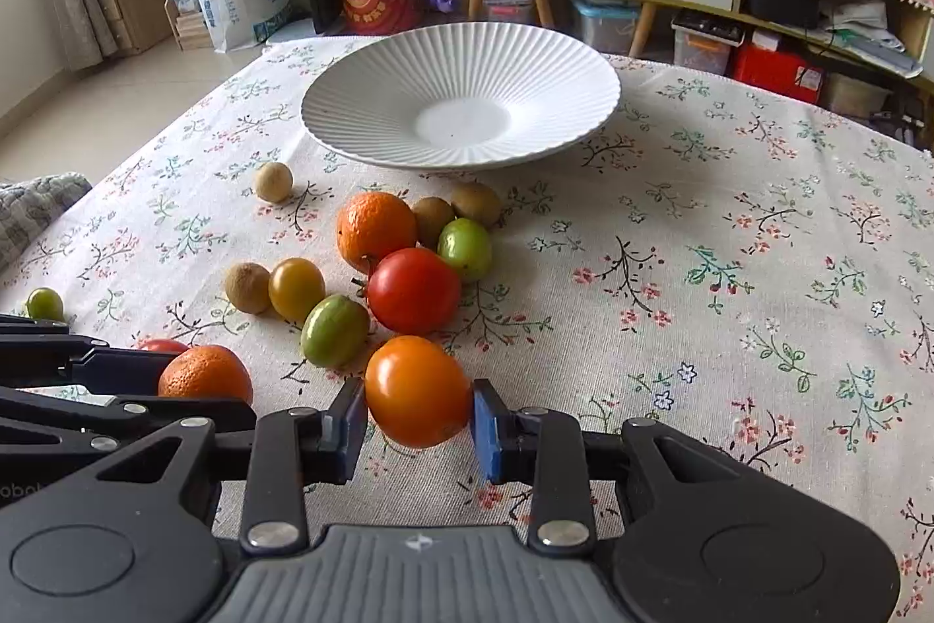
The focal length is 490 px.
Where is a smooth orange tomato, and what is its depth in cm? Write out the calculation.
Position in the image: (419, 392)
Opposite edges: (381, 348), (451, 436)
Size in the image = √((451 − 381)² + (436 − 348)²) = 112 px
Actual size ≈ 3.3 cm
Distance = focal length × actual size / size in the image = 490 × 3.3 / 112 = 14.4 cm
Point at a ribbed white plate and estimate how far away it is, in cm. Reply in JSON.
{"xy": [485, 94], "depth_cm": 34.4}
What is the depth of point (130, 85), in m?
1.521
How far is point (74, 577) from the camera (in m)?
0.038
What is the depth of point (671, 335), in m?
0.202
